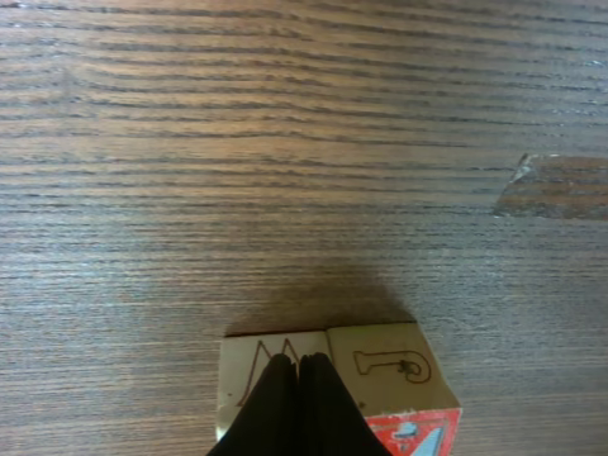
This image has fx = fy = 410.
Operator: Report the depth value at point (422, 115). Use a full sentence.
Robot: From the viewpoint of this photo, point (422, 115) is 9.2 cm away.
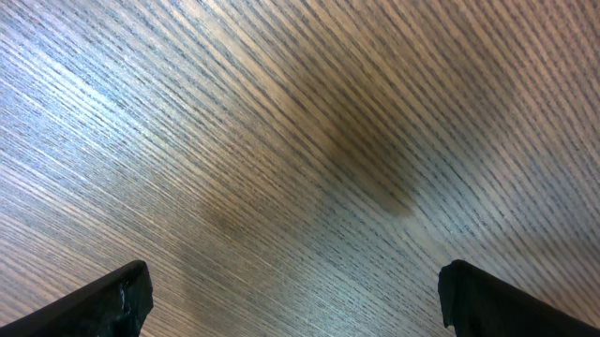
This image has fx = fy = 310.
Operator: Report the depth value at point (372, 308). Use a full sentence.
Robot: From the viewpoint of this photo, point (372, 308) is 13.3 cm away.
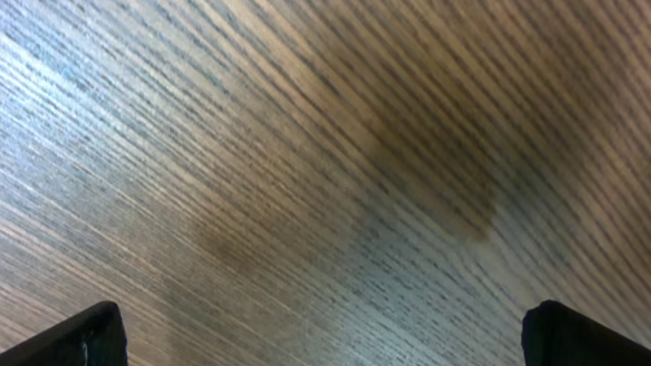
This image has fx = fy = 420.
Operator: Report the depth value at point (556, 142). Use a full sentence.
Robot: From the viewpoint of this photo, point (556, 142) is 10.0 cm away.
